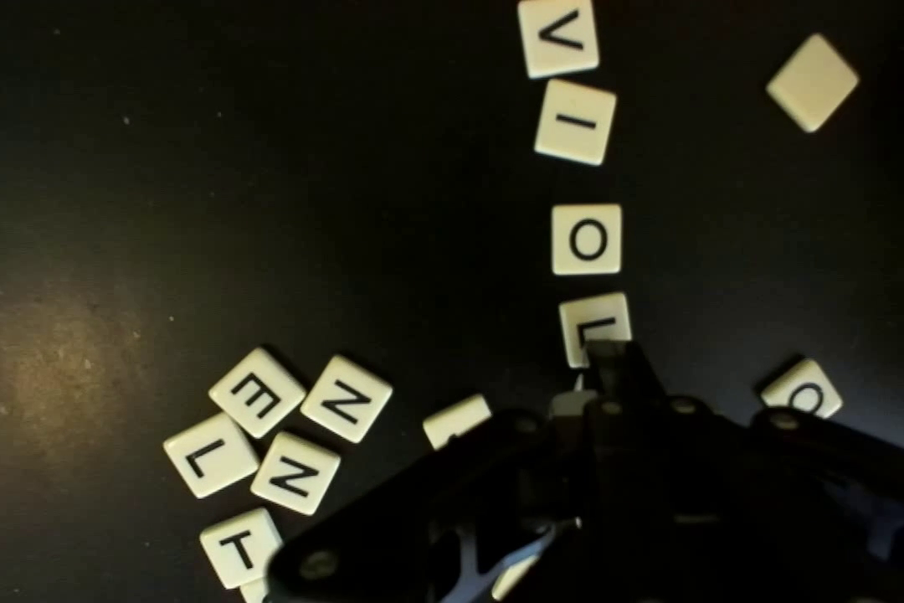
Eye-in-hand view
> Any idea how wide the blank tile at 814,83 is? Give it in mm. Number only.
21
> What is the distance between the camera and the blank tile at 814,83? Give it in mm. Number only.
166
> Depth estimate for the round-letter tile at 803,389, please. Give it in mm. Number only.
181
